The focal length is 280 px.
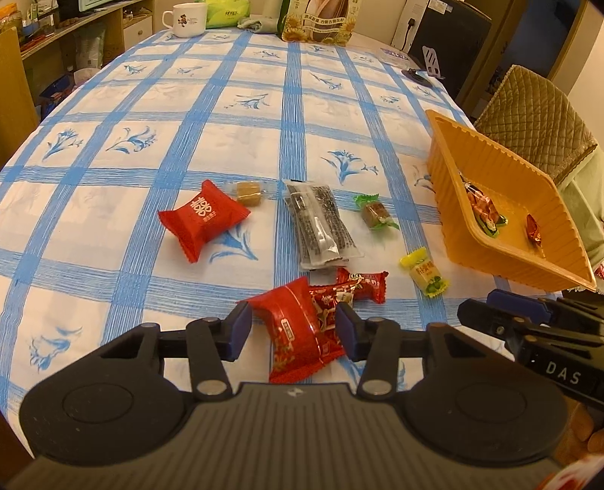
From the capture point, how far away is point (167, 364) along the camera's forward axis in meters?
0.155

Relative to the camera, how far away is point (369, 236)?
24.8 centimetres

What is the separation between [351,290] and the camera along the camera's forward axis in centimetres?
19.3

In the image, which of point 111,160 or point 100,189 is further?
point 111,160

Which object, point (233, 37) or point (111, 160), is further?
point (233, 37)

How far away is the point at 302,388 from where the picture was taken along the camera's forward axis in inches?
2.37

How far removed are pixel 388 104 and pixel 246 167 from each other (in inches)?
12.12

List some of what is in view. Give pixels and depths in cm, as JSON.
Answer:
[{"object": "dark packet", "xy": [321, 226], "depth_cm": 21.6}, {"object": "caramel", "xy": [247, 192], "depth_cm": 23.7}, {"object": "green candy", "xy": [376, 215], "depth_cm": 24.6}, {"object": "red snack packet", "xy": [298, 332], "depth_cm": 15.8}]

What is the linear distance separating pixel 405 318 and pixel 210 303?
0.150 meters

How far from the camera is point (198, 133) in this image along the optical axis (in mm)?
289

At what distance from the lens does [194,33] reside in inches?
19.82

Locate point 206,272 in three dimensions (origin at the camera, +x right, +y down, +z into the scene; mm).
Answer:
(-65, 25, 199)

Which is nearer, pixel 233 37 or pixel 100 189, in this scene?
pixel 100 189

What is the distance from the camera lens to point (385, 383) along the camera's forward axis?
2.38 inches

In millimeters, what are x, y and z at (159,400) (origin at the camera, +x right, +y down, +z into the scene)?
(-31, 37, 51)

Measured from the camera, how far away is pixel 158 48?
0.444 m

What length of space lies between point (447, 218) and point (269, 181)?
18.2 cm

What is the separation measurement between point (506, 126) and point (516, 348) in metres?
0.988
